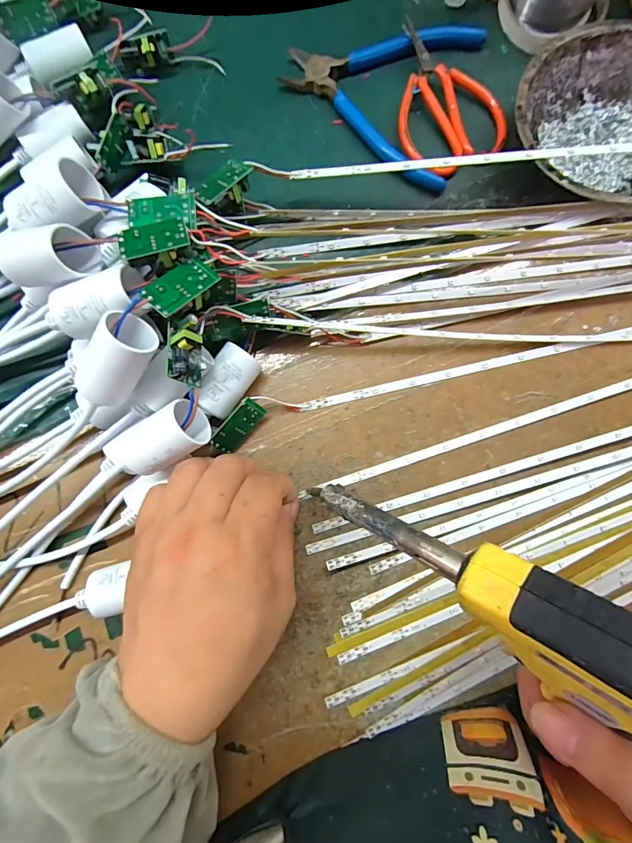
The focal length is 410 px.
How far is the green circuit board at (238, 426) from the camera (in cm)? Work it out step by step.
Edges: (258, 402), (213, 455)
True size parallel to the image plane ≈ 4.3 cm
Apparent size = √((258 − 213)² + (455 − 402)²) = 70 px
Distance = focal length × true size / apparent size = 410 × 4.3 / 70 = 25.2 cm
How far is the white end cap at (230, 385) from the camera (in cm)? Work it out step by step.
Edges: (247, 352), (205, 413)
True size parallel to the image plane ≈ 4.7 cm
Apparent size = √((247 − 205)² + (413 − 352)²) = 74 px
Distance = focal length × true size / apparent size = 410 × 4.7 / 74 = 26.0 cm
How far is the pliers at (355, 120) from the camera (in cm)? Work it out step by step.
Edges: (291, 50), (475, 50)
True size parallel to the image plane ≈ 13.4 cm
Apparent size = 475 − 291 = 184 px
Distance = focal length × true size / apparent size = 410 × 13.4 / 184 = 29.9 cm
